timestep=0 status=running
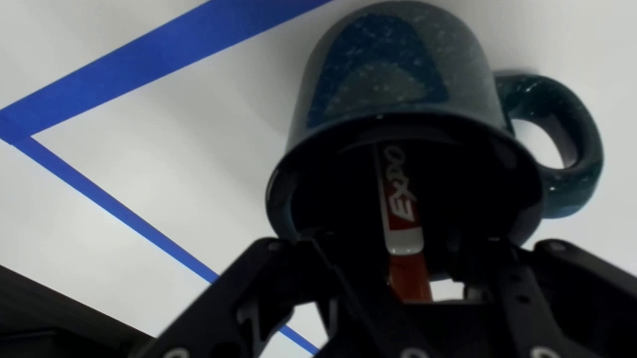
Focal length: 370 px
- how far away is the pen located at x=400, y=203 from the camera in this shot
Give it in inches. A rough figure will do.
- 6 in, roughly.
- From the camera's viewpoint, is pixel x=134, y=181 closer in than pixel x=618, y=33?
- no
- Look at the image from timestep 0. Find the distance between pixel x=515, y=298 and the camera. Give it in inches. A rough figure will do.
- 4 in from the camera.
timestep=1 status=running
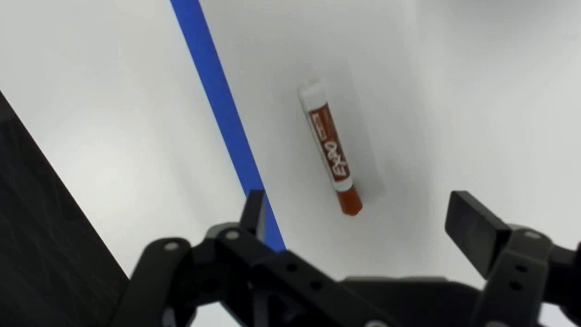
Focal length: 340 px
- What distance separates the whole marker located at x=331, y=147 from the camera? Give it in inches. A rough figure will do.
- It's roughly 11 in from the lens.
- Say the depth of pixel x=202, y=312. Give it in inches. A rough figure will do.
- Roughly 18 in from the viewpoint.
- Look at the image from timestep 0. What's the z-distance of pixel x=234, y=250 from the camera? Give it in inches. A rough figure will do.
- I'd estimate 14 in.
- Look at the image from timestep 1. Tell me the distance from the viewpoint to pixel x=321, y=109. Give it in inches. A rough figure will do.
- Looks like 11 in.
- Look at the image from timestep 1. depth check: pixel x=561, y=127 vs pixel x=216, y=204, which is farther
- My answer is pixel x=216, y=204.
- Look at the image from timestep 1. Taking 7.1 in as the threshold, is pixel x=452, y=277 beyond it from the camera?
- yes
